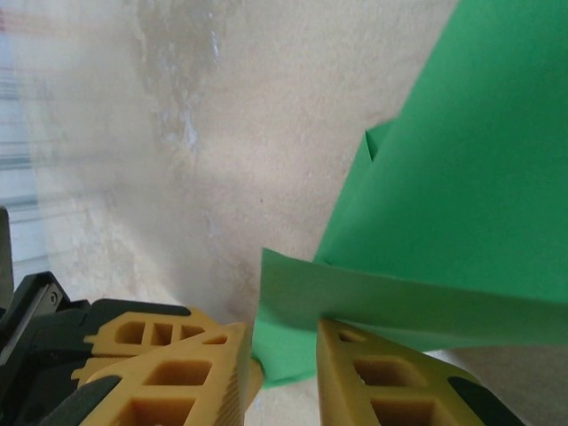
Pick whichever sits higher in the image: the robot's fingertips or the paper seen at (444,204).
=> the paper seen at (444,204)
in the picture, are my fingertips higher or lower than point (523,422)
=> higher
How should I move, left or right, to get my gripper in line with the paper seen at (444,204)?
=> right
